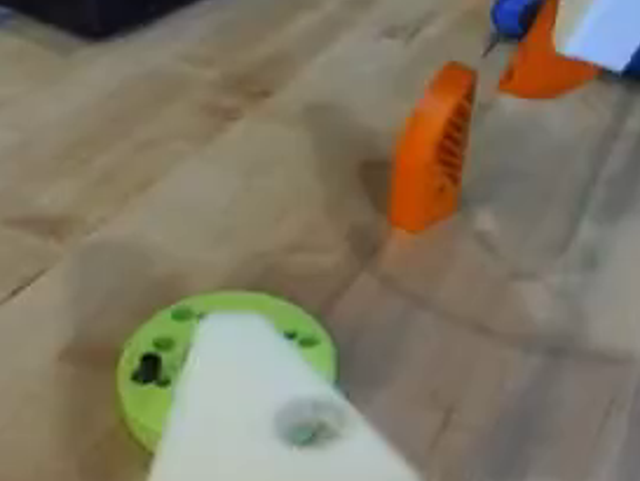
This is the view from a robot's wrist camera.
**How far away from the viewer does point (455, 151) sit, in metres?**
about 0.463m

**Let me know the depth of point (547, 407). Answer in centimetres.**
about 37.3cm

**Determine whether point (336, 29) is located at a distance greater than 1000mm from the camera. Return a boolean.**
false

